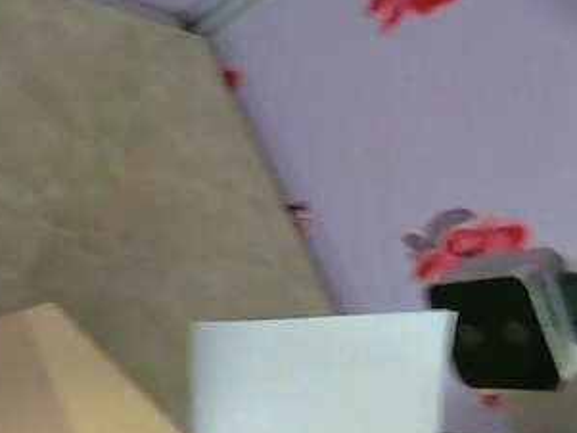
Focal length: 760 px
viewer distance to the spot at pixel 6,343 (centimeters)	39
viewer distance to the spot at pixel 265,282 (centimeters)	68
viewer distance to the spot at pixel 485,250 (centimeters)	77
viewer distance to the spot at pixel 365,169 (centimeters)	82
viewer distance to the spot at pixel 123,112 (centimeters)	61
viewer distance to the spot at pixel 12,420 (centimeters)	37
